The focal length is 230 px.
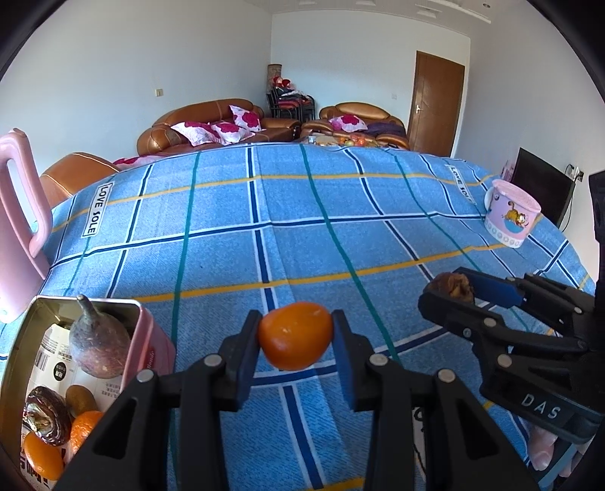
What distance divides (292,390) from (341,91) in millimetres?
4302

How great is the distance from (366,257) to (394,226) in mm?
75

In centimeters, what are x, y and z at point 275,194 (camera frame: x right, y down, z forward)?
(-2.4, -7.6, 26.9)

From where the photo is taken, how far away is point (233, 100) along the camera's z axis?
99.93 inches

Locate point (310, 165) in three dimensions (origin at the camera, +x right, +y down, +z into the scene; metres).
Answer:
(0.020, -0.130, 0.304)

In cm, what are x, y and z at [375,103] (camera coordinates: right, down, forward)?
(134.0, -261.8, 310.5)

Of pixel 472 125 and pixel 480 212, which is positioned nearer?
pixel 480 212

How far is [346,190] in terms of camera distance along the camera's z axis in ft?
0.966

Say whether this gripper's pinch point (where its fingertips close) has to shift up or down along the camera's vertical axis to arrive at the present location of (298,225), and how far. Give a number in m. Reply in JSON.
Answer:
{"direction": "up", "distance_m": 0.069}

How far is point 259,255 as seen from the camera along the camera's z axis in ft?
0.700

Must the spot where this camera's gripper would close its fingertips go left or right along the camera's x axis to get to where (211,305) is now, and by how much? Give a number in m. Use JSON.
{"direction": "left", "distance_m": 0.066}

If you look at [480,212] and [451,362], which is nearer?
[451,362]

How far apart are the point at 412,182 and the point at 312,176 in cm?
16.3

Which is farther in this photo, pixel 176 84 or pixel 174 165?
pixel 176 84

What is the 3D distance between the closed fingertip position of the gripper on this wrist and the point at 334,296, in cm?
6.2

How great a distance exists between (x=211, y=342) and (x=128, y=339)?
61mm

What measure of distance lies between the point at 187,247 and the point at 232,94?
3.558 metres

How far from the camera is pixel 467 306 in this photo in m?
0.094

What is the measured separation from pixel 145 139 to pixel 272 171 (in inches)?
88.64

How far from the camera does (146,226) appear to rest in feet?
0.755

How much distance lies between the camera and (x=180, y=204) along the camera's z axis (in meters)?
0.249

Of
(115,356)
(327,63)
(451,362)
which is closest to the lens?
(115,356)

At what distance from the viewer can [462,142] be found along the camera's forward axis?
9.372ft

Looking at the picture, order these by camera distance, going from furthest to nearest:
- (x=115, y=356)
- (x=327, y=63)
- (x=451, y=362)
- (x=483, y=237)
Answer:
(x=327, y=63) → (x=483, y=237) → (x=451, y=362) → (x=115, y=356)

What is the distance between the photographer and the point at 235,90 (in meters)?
2.710

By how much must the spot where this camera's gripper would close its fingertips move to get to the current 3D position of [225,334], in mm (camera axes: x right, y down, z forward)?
(-50, 19, 21)

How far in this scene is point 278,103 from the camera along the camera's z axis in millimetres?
3172
